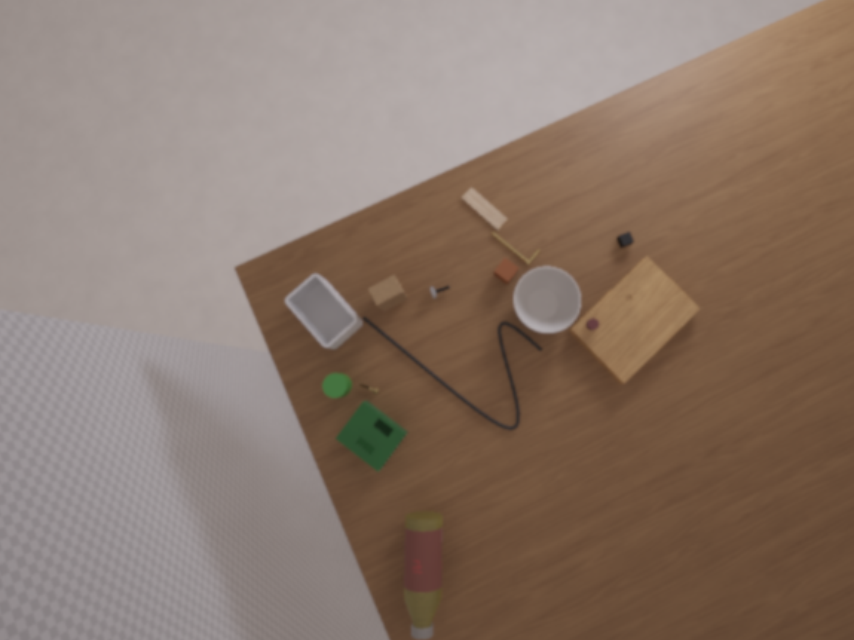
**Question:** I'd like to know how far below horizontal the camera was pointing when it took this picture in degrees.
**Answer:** 82 deg

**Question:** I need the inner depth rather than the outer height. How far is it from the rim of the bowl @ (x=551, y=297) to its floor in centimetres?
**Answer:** 4.9 centimetres

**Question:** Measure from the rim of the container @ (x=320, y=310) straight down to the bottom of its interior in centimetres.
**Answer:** 4.3 centimetres

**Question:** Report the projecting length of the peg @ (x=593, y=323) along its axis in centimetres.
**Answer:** 1.3 centimetres

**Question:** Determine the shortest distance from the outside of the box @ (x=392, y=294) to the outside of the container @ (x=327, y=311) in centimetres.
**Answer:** 3.7 centimetres

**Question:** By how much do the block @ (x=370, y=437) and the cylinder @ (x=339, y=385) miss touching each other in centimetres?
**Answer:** 3.0 centimetres

